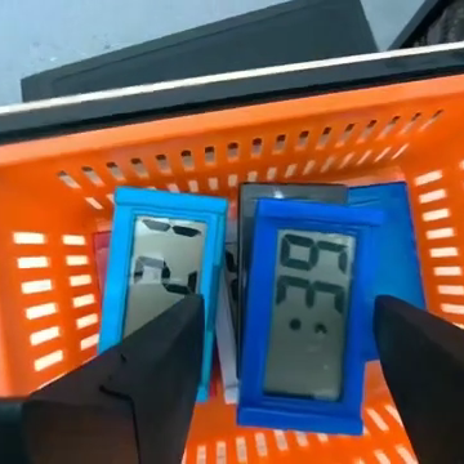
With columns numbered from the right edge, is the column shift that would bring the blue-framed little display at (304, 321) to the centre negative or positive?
positive
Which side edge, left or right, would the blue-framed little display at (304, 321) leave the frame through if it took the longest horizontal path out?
left
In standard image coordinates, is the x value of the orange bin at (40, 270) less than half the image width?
yes
